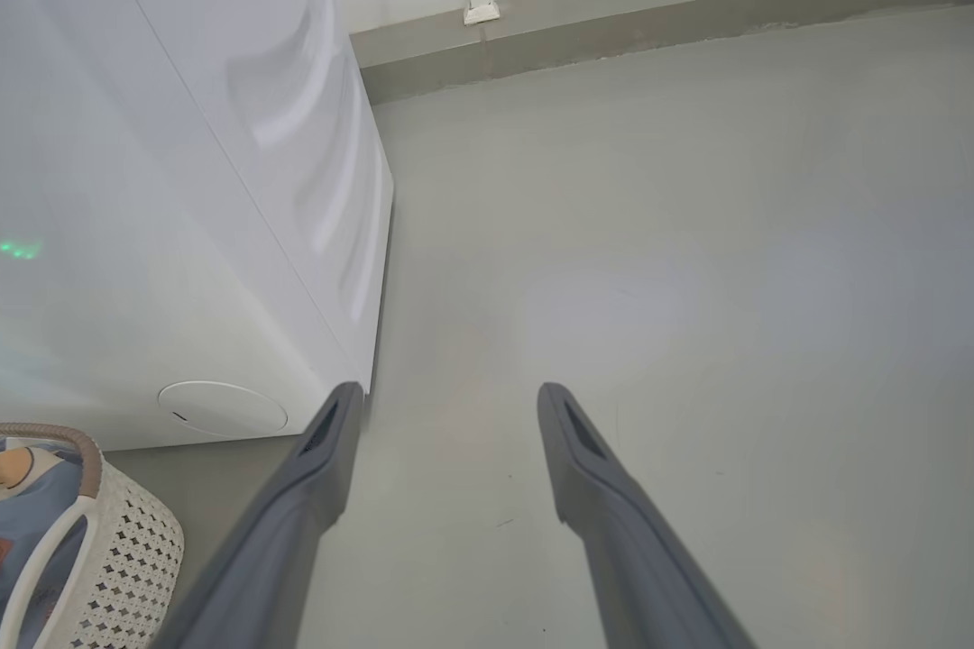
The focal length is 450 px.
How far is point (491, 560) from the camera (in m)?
0.34
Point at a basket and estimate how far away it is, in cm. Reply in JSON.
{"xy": [129, 551], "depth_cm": 32.5}
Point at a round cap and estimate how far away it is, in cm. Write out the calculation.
Position in the image: (221, 407)
Edge pixels: (161, 390), (281, 429)
Size in the image = √((281 − 161)² + (429 − 390)²) = 126 px
True size ≈ 10.5 cm
Distance from the camera = focal length × true size ÷ size in the image = 450 × 10.5 ÷ 126 = 37.5 cm
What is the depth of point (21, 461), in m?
0.30
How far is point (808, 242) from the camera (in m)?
0.46
